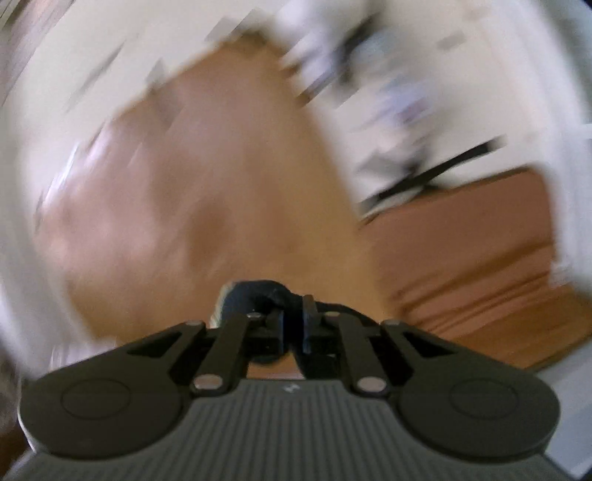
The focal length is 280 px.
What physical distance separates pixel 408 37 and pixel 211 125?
0.312 meters

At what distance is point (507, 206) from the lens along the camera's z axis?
0.324 m

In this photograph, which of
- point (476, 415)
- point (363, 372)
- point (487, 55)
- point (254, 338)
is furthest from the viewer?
point (487, 55)

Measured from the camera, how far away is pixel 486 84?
0.272m

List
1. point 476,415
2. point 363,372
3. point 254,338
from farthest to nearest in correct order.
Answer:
point 254,338
point 363,372
point 476,415

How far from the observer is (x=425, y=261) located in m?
0.381

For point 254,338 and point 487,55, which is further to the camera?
point 487,55

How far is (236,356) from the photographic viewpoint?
6.9 centimetres

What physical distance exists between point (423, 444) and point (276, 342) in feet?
0.203

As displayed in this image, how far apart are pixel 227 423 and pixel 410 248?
38.3cm

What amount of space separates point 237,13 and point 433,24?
0.949 feet

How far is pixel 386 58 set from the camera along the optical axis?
11.63 inches

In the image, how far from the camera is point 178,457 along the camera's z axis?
33 mm

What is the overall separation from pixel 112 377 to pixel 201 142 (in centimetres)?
39.7

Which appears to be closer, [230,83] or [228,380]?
[228,380]

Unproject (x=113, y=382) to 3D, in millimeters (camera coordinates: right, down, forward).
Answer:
(-45, 34, 48)

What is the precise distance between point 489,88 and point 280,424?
43.0cm

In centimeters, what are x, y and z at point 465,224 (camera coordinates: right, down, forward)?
(24.2, -2.4, 35.3)

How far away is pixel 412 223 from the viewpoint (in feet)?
1.224

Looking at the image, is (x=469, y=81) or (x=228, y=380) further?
(x=469, y=81)

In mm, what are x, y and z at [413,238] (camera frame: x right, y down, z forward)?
(163, -3, 378)

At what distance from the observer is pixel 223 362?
6.4 centimetres

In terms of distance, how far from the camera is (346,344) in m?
0.076
